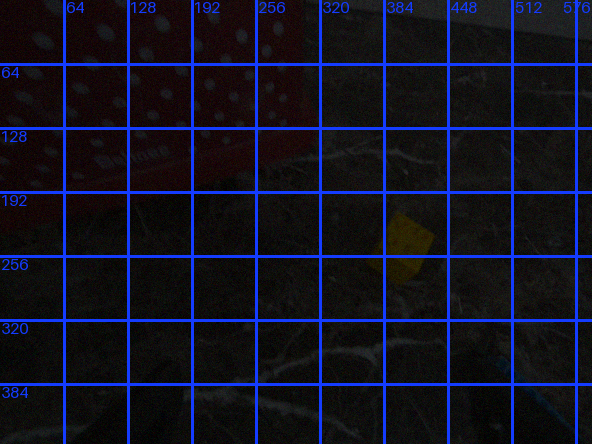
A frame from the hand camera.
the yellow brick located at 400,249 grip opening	0.034 m.
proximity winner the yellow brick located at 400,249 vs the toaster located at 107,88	The toaster.
